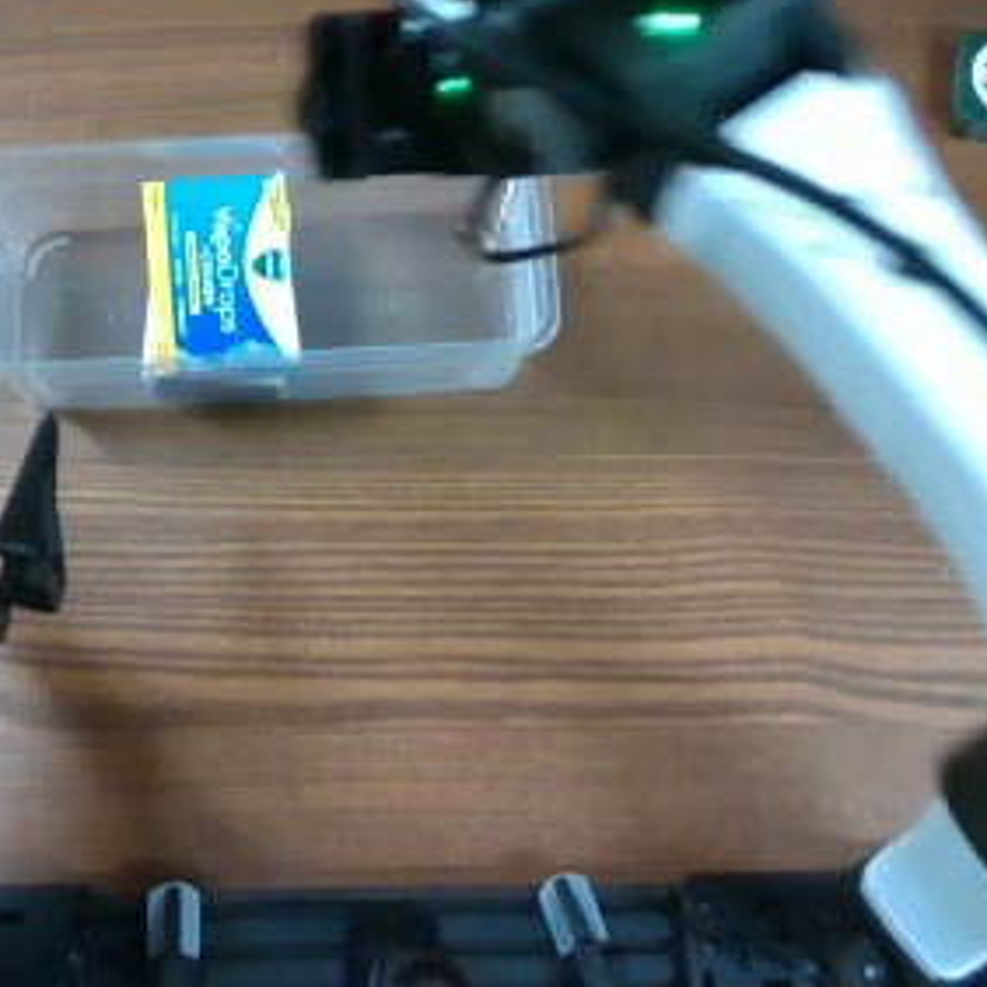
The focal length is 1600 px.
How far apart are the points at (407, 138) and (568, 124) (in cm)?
16.0
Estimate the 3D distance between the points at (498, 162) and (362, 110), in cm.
6.0
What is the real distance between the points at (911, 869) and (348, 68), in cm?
39.0
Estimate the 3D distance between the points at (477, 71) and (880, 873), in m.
0.376
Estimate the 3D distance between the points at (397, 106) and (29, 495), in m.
0.238
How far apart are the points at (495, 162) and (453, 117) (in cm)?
4.1
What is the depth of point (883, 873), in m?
0.664
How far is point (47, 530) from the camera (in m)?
0.736
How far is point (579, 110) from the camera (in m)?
0.463
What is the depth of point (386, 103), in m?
0.619
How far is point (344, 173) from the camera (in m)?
0.644
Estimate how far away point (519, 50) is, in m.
0.541
